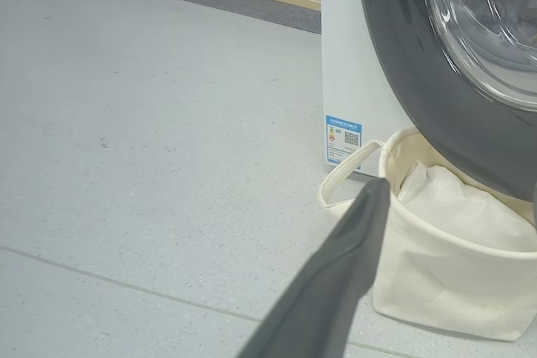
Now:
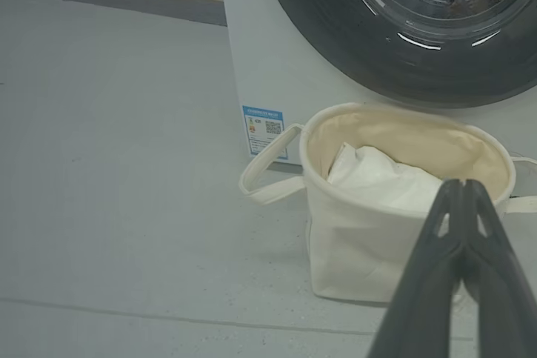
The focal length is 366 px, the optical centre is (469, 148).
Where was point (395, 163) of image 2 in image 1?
[464, 185]
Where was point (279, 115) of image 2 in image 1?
[358, 128]
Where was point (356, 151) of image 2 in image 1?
[427, 170]
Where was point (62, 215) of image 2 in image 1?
[156, 201]
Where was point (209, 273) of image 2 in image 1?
[280, 275]
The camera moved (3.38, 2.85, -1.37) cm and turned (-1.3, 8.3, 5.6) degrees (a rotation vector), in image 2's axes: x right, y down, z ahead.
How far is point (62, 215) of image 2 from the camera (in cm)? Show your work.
Match in image 1: (156, 201)
Lens distortion: too large to triangulate
Depth ≈ 54.4 cm
